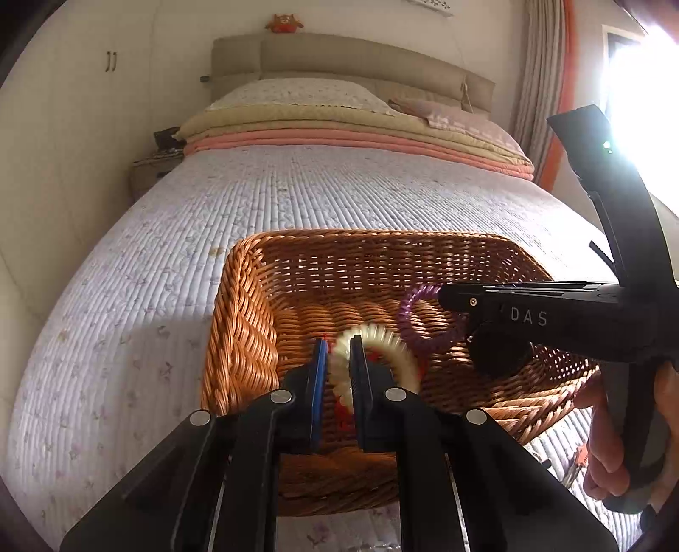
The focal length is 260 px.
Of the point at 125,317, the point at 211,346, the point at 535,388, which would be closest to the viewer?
the point at 211,346

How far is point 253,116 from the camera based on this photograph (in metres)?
0.76

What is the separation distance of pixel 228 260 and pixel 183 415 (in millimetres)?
113

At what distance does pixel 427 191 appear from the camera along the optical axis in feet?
1.78

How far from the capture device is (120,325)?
7.07 inches

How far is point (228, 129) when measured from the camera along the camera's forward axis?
2.480 ft

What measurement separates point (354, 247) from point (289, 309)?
0.241 ft

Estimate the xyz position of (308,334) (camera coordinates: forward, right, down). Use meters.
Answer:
(0.190, -0.023, 0.040)

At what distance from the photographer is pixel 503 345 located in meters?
0.15

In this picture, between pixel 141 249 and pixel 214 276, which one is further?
pixel 141 249

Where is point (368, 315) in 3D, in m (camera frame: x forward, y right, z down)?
(0.210, 0.023, 0.028)

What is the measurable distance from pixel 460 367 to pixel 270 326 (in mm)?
146

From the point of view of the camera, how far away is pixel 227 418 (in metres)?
0.07

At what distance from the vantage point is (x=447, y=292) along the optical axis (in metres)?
0.17

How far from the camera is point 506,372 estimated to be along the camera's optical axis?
14.6cm

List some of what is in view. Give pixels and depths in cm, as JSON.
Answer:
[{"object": "brown wicker basket", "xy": [237, 322], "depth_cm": 13.5}]

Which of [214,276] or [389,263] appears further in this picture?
[214,276]

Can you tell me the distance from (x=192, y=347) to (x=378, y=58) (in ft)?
5.47
